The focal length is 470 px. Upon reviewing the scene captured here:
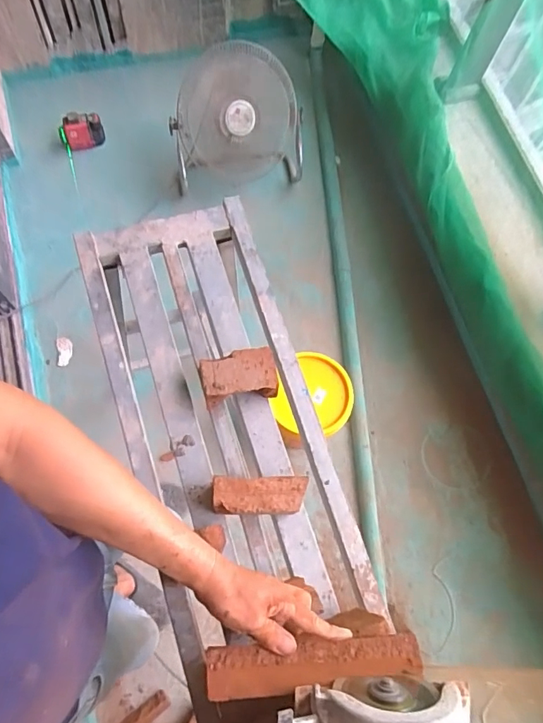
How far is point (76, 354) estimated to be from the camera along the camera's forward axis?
1.460 metres

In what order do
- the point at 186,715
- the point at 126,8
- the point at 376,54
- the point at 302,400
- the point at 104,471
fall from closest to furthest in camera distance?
the point at 104,471 < the point at 302,400 < the point at 186,715 < the point at 126,8 < the point at 376,54

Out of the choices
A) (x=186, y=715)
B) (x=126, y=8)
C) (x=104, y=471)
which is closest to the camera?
(x=104, y=471)

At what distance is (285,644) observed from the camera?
0.439 m

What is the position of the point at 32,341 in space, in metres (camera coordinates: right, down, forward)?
(-0.763, -0.051, 1.455)

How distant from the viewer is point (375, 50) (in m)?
1.888

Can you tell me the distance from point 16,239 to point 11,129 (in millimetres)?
372

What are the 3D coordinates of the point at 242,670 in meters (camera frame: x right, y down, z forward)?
(-0.030, 0.309, 0.429)

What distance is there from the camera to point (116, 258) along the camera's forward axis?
0.754 metres

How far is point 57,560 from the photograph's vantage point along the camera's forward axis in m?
0.359

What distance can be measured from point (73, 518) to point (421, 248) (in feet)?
5.139

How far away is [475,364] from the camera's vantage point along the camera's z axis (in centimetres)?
159.9

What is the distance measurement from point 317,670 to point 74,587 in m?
0.250

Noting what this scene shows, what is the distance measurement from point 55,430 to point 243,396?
1.133ft

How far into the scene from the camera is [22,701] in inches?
11.63

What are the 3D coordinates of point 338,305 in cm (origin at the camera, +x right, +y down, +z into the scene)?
(23.1, -18.1, 172.8)

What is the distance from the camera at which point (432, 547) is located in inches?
53.62

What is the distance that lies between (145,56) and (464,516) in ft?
6.340

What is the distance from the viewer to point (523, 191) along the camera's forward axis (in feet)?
4.965

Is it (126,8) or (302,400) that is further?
(126,8)

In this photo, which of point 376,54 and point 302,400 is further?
point 376,54

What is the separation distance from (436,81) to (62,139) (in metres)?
1.264

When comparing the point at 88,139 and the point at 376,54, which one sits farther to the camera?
the point at 376,54
